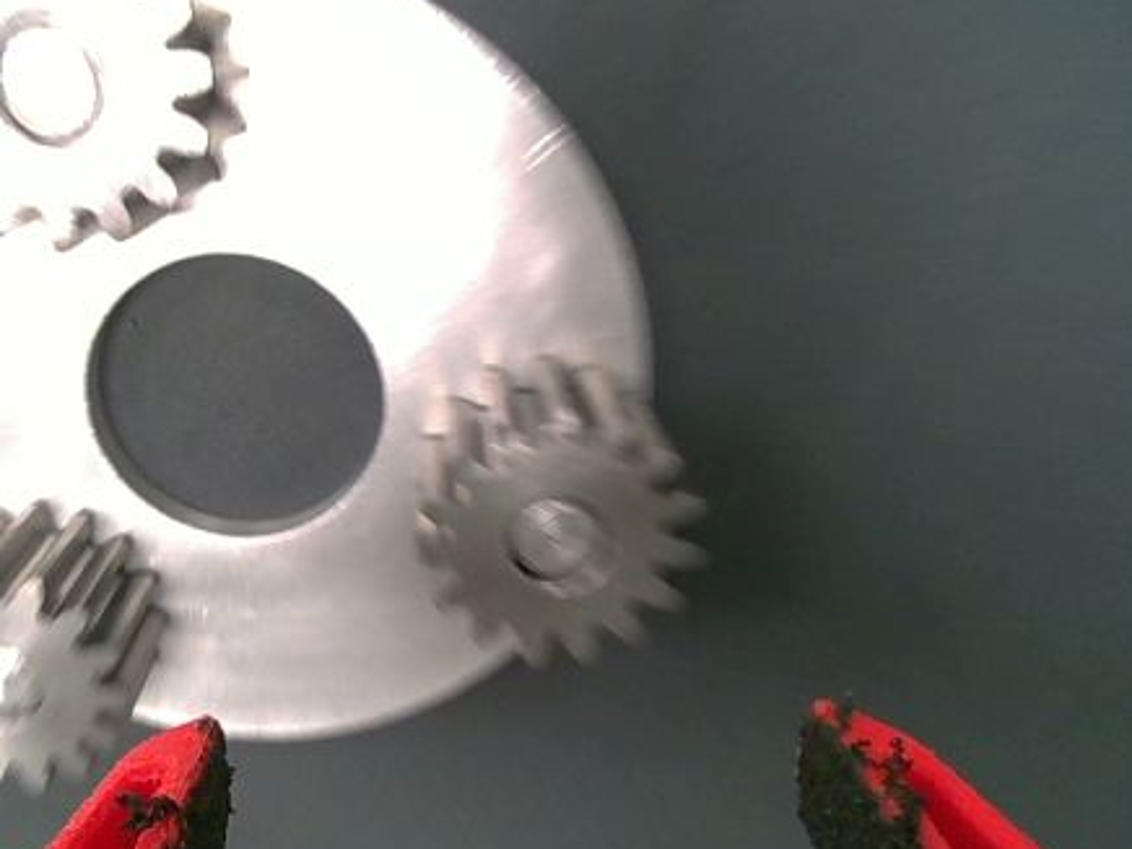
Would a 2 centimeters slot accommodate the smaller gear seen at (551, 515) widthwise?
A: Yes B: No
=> B: No
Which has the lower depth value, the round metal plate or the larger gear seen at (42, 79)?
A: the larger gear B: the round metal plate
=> A: the larger gear
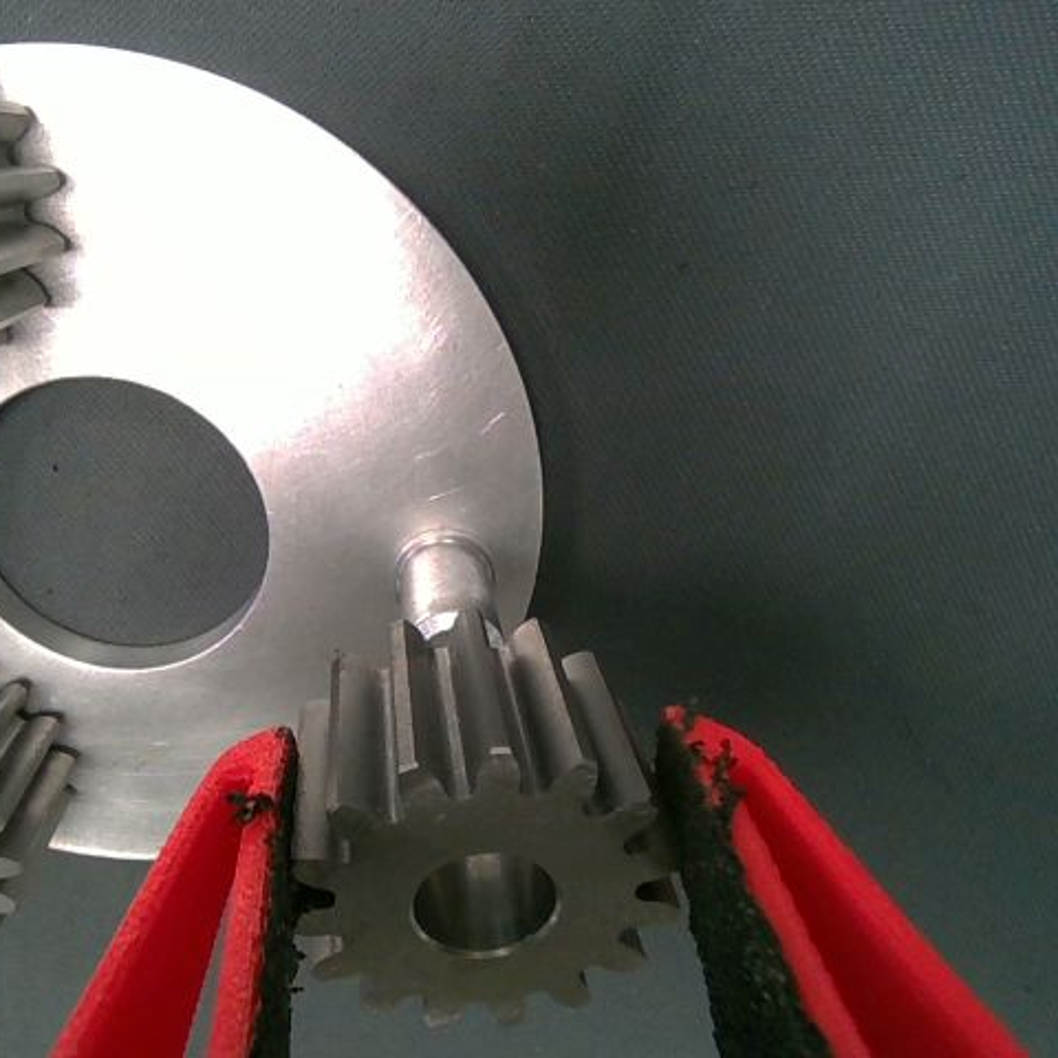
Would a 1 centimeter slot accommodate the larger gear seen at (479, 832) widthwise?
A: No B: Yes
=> A: No
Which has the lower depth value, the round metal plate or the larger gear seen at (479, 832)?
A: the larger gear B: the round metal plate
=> A: the larger gear
